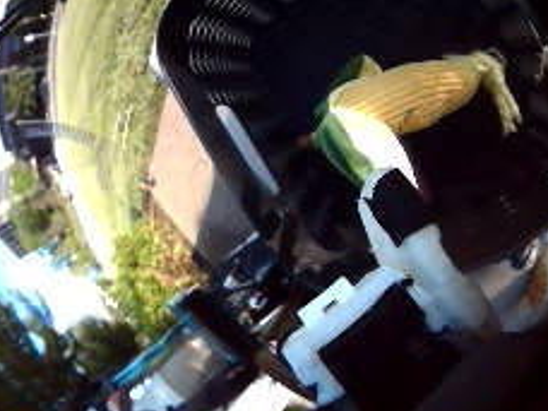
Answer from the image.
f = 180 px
I'm wondering how far the spot at pixel <236, 54> is from the spot at pixel <118, 97>. Report lengths in metres. A rough figure will do. Just about 2.13 meters.
I want the one farther from the camera, the spot at pixel <332, 183> or the spot at pixel <191, 159>. Probably the spot at pixel <191, 159>.
How far away from the viewer does the spot at pixel <140, 116> sit? Report lengths in metres. A rough figure will do. I'd estimate 1.24 meters.
In this photo, does the spot at pixel <296, 179> lie less than 0.4 meters from the point the shot was taken from? Write 1 for yes and 0 for no. 1
camera to the spot at pixel <236, 54> distance pls
Report lengths in metres. A rough figure will do. The spot at pixel <236, 54> sits about 0.18 meters away.
